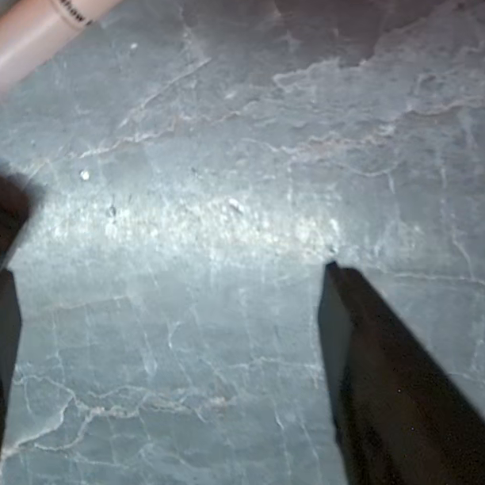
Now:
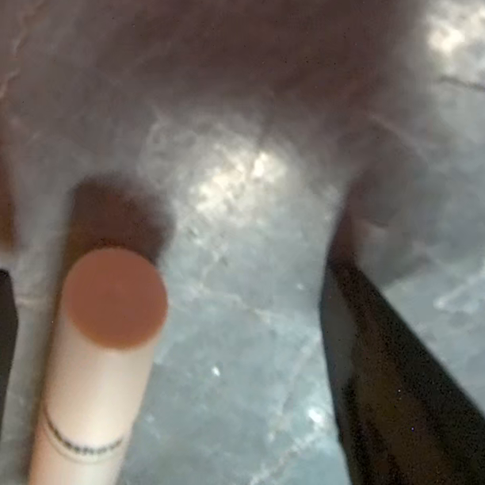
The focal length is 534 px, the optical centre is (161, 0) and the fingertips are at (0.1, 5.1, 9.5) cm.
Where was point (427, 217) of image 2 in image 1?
[302, 20]
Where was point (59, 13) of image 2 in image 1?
out of view
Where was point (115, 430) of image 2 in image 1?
[92, 2]
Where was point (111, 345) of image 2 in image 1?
out of view
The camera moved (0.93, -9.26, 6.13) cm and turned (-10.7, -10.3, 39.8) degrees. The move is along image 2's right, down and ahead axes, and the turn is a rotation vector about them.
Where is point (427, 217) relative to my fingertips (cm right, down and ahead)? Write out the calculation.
Same point in image 1: (302, 20)
Lens distortion: small
Corrected for the turn = (302, 20) rotated by (10.7, 10.3, -39.8) degrees = (351, -213)
Disparity in y = -213 - 217 = -430 px
Pixels from centre = -213 - 0 = -213 px
Depth = (focal length × move down - pixels from centre × move ahead) / disparity = (534 × (-9.26) - (-213) × 6.13) / (-430) = (-4944.84 - (-1305.69)) / (-430) = -3639.15 / (-430) = 8.5 cm
Right of the camera ≈ 4.2 cm
Down from the camera ≈ 3.2 cm
Offset = (right, down, depth) - fingertips = (4.2, 3.2, 8.5) - (0.1, 5.1, 9.5) = (4.1, -1.9, -1.0) cm
If I closed now, would that point be between the fingertips? no
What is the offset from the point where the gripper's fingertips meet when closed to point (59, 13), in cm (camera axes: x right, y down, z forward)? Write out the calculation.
Same point in image 1: out of view, so can't triangulate
Estimated depth ≈ 8.3 cm
Right of the camera = (x - centre x) × depth / focal length = (59 - 161) × 8.3 / 534 = -1.6 cm
Down from the camera = (y - centre y) × depth / focal length = (13 - 0) × 8.3 / 534 = 0.2 cm
Offset = (right, down, depth) - fingertips = (-1.6, 0.2, 8.3) - (0.1, 5.1, 9.5) = (-1.7, -4.9, -1.2) cm
If I closed now, would that point be between the fingertips? no
